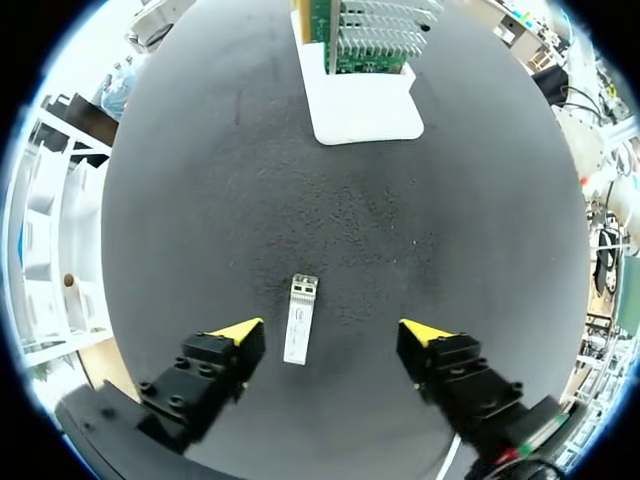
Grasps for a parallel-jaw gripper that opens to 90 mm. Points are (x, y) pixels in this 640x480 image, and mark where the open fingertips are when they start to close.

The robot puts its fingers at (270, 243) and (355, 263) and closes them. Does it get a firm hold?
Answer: No

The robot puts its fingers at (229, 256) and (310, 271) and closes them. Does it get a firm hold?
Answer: No

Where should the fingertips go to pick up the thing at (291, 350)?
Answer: [[271, 316], [328, 327]]

